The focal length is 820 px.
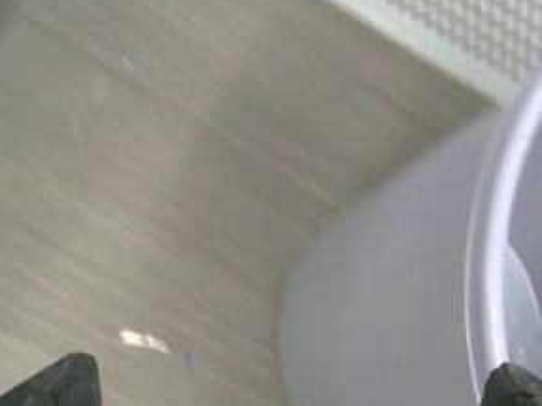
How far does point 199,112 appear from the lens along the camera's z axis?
504 mm

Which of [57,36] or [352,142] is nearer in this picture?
[57,36]

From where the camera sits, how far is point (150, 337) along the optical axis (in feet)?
1.542

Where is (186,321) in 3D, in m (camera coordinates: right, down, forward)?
(-0.049, 0.070, 0.478)

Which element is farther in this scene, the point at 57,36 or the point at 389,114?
the point at 389,114

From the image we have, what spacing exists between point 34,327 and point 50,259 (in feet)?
0.127

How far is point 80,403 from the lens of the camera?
0.133 m

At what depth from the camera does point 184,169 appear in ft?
1.623

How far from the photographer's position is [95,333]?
462 millimetres

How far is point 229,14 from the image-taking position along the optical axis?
52.1cm

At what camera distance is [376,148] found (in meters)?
0.537

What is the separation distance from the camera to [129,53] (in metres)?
0.497

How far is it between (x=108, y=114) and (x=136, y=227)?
0.068 m

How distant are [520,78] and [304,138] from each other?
6.24 inches

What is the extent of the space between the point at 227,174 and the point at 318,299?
10.6 centimetres

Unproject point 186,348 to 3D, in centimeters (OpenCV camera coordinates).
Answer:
(-4.9, 8.5, 47.5)

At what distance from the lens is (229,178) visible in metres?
0.503

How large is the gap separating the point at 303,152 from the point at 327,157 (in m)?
0.017

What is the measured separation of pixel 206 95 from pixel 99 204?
0.311ft

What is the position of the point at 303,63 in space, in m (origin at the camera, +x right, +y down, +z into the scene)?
(0.021, -0.088, 0.531)
